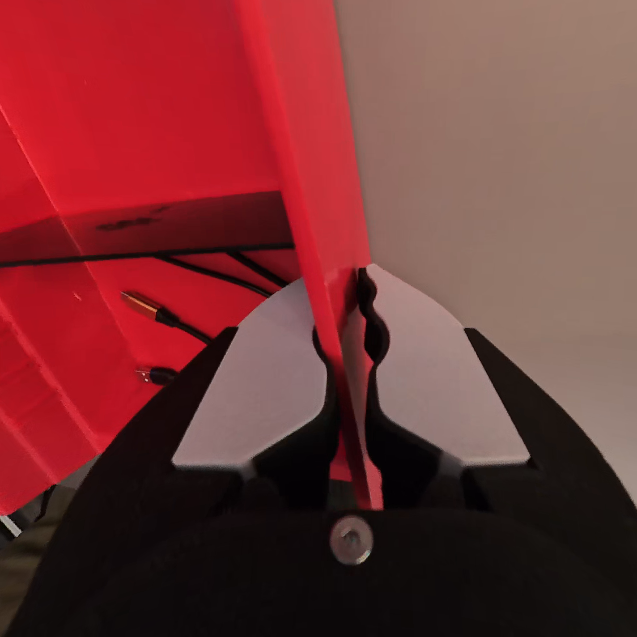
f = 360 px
The actual distance between the red bin at (290, 68) and the dark divider at (122, 231) is close to 0.12 metres.
From where the picture was taken, the dark divider at (122, 231) is about 0.16 metres away.
Seen from the camera, the spot at (111, 139) lies further off than the spot at (335, 415) by about 0.10 metres.
